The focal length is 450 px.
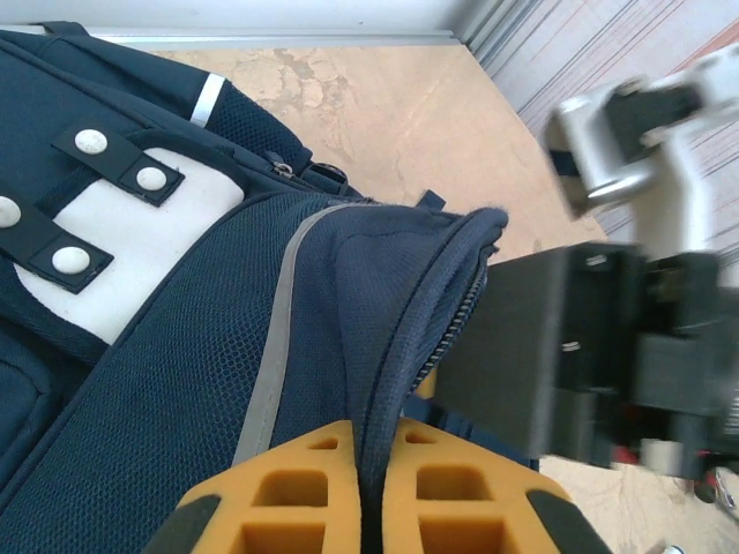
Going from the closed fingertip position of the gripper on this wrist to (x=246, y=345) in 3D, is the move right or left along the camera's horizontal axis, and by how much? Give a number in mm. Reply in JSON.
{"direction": "left", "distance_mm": 40}

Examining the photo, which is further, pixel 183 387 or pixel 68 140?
pixel 68 140

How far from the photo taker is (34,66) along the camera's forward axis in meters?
0.235

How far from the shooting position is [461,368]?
0.138m

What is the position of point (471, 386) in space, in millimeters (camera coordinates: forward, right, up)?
(135, 32, -34)

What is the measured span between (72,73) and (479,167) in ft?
1.382

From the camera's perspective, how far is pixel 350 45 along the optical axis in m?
0.538

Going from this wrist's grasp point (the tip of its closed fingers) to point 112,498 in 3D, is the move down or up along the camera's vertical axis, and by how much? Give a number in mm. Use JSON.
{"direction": "down", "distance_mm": 31}

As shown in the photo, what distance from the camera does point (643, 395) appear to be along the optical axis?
0.115 metres

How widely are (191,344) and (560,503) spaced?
0.128 meters

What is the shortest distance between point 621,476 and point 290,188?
0.405 m

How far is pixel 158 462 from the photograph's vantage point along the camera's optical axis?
135mm

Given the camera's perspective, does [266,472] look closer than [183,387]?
Yes

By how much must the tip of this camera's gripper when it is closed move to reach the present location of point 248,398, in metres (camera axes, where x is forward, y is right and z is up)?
(0.047, -0.037, -0.005)

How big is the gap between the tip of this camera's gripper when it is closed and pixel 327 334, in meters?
0.045

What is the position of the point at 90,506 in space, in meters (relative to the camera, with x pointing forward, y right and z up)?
(0.130, -0.080, -0.068)

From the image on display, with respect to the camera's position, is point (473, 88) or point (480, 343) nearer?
point (480, 343)

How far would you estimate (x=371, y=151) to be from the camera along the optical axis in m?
0.463

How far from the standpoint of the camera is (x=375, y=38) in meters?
0.596

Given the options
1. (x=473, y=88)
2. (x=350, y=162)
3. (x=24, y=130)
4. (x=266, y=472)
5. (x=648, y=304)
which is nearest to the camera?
(x=266, y=472)

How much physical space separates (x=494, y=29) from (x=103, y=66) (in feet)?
2.029

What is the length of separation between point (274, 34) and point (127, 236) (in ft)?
1.235

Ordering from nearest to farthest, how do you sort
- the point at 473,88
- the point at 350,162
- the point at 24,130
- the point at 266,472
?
the point at 266,472 → the point at 24,130 → the point at 350,162 → the point at 473,88

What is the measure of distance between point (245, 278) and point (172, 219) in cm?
8.3

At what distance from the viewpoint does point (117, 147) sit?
0.229m

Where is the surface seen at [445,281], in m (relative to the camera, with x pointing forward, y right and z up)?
(0.080, 0.014, -0.001)

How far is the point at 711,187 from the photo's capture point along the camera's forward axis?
57.7 centimetres
